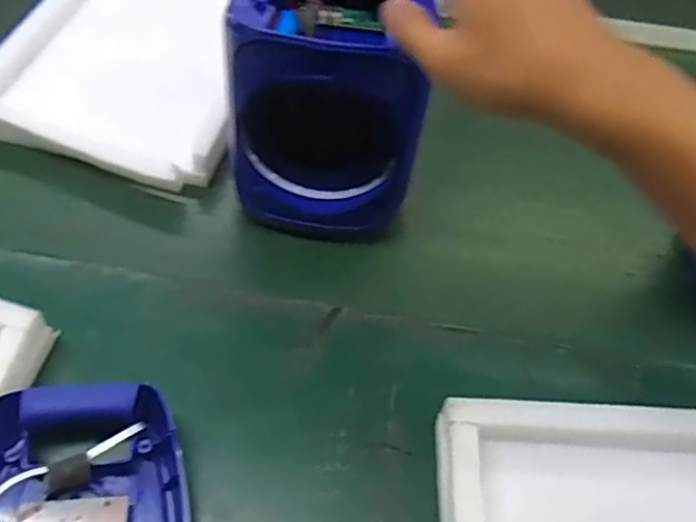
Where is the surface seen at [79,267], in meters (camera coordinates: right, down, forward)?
(-0.254, 0.007, 0.601)

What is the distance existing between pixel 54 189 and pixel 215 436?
34.0 cm

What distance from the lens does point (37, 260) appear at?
0.607m

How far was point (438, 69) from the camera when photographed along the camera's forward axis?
0.351 metres

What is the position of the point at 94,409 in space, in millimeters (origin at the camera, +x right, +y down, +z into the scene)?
(-193, 113, 484)

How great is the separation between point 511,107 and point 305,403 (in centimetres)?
30.6

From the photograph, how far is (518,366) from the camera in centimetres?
57.9

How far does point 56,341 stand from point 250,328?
6.55 inches

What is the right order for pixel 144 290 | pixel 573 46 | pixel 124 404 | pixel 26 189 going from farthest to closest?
pixel 26 189
pixel 144 290
pixel 124 404
pixel 573 46

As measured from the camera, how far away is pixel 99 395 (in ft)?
1.611

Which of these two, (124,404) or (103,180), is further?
(103,180)

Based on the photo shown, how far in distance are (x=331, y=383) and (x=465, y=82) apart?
0.294 meters

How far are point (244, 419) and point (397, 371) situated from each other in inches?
5.36

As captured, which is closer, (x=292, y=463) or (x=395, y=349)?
(x=292, y=463)

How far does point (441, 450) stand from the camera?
49.8 cm

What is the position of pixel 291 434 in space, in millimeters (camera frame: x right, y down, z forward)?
(-46, 141, 525)

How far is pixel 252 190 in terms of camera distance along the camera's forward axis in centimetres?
62.1

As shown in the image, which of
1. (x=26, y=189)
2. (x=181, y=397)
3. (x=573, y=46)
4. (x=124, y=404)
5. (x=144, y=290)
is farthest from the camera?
(x=26, y=189)

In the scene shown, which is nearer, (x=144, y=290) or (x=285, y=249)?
(x=144, y=290)

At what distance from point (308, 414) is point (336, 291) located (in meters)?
0.195

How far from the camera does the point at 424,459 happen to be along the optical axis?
20.54 inches

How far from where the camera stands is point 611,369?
1.891 ft

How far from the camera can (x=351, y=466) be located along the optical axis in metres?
0.506
